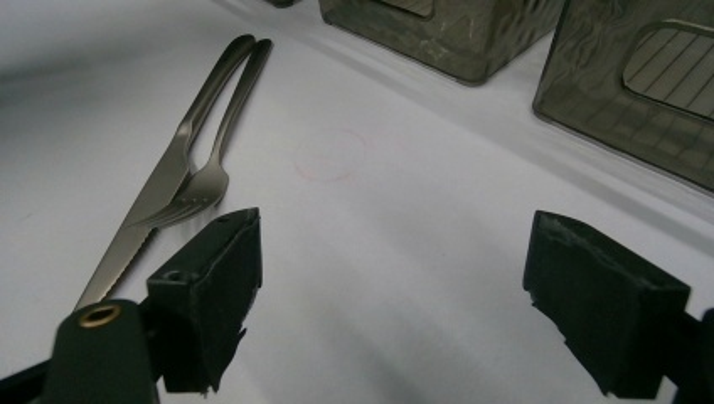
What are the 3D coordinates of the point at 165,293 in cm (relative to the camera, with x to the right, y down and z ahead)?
(-3.2, 1.6, 6.2)

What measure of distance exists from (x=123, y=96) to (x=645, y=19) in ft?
0.969

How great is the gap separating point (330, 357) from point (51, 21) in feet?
1.409

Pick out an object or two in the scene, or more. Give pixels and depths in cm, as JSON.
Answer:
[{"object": "knife", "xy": [159, 194], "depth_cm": 18.3}]

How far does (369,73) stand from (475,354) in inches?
6.93

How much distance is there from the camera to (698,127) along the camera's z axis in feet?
0.477

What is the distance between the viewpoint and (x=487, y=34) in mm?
195

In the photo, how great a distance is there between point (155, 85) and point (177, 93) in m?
0.024

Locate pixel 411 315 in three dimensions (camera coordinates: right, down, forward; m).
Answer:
(0.020, 0.042, 0.134)

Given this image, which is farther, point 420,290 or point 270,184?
point 270,184

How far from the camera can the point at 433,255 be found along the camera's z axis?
148 millimetres

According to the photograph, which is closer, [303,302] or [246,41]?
[303,302]

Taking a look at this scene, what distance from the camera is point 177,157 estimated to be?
19.9cm

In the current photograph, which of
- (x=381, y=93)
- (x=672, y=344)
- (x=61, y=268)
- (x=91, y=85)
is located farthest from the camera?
(x=91, y=85)

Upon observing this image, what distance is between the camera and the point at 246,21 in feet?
0.994

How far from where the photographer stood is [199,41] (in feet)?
0.957

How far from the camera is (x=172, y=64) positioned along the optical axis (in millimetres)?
273

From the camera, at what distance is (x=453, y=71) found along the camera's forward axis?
21.9cm
